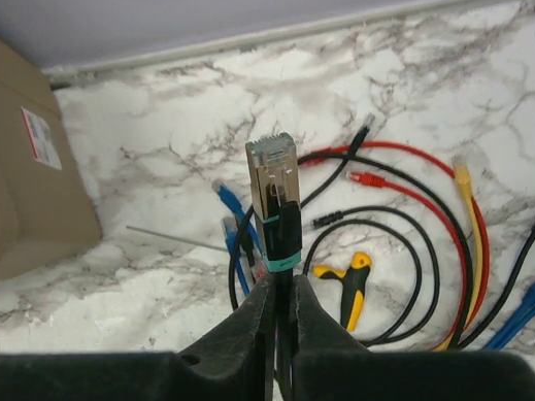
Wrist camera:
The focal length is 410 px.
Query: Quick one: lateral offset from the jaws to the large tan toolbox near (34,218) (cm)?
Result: To line the gripper up with the large tan toolbox near (34,218), it needs to move 20.5 cm left.
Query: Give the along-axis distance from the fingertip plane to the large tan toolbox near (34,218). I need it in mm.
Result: The along-axis distance from the fingertips to the large tan toolbox near (34,218) works out to 130 mm.
